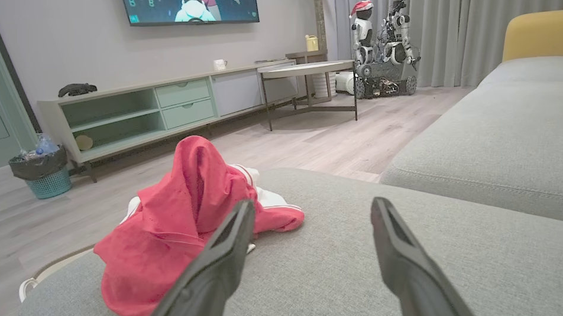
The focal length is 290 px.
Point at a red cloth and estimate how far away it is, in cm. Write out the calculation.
Location: (206, 188)
Opposite edges: (103, 296), (224, 162)
Apparent span = √((224 - 103)² + (296 - 162)²) = 181 px
Real span ≈ 18.0 cm
Depth = focal length · real span / apparent span = 290 · 18.0 / 181 = 28.8 cm
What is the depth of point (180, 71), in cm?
236.3
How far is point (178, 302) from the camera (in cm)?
6.5
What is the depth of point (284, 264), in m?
0.313
